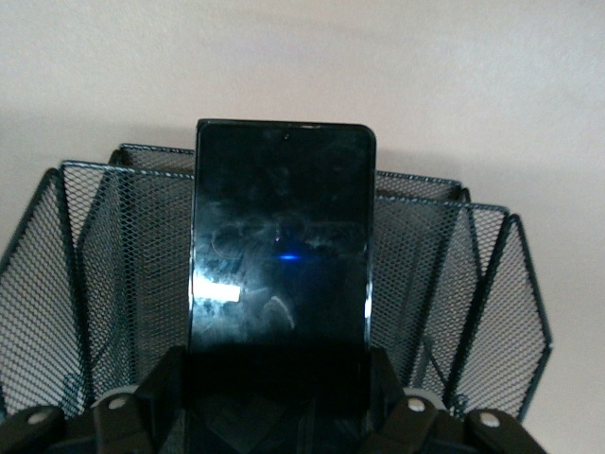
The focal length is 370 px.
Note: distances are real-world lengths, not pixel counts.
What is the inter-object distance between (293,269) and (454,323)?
0.16m

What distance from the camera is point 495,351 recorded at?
20.5cm

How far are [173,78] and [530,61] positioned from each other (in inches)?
9.30

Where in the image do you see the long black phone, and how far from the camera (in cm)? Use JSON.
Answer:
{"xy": [280, 252], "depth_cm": 15.2}

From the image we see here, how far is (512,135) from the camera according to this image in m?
0.26

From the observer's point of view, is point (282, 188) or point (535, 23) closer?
point (282, 188)

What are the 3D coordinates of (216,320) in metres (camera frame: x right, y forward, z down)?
(-0.037, 0.151, 0.038)

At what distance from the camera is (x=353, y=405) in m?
0.15

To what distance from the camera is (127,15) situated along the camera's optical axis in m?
0.22

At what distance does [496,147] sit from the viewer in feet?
0.86

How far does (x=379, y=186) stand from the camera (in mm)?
264

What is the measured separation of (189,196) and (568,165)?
27.9 centimetres

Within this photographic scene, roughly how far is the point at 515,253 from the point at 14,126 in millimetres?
314

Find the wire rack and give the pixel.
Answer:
(453, 273)

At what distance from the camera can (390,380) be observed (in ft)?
0.41

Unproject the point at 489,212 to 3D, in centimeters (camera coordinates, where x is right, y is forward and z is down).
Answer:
(10.7, 21.2, -0.9)

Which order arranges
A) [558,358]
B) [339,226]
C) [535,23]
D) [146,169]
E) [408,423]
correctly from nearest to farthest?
[408,423] → [339,226] → [146,169] → [535,23] → [558,358]

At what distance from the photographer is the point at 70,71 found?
8.89 inches

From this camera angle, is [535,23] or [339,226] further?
[535,23]
